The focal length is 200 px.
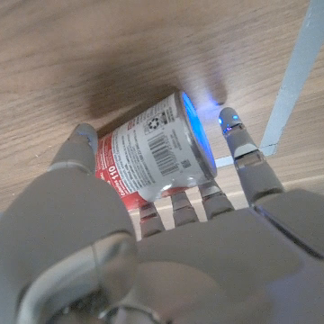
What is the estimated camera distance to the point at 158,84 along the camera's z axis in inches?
6.06

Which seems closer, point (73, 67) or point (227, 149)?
point (73, 67)

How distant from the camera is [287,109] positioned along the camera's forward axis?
201 mm

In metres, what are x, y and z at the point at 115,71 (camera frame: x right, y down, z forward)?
(-0.033, -0.058, 0.139)

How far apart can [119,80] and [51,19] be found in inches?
2.02

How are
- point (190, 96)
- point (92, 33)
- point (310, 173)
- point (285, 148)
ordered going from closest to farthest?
1. point (92, 33)
2. point (190, 96)
3. point (285, 148)
4. point (310, 173)

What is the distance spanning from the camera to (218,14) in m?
0.126

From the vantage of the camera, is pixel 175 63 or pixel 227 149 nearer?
pixel 175 63

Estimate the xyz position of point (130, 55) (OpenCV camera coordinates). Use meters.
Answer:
(-0.021, -0.064, 0.133)

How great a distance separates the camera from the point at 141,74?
14.5cm

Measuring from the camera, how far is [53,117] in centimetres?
15.7

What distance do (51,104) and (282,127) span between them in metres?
0.217

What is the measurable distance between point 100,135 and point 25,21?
9.4 centimetres

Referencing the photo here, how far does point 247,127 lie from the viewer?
210 mm

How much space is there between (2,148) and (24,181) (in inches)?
2.29

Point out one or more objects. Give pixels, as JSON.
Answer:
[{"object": "barcode label", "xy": [151, 156]}]

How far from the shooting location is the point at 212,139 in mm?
215

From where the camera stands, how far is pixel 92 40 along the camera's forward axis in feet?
0.397
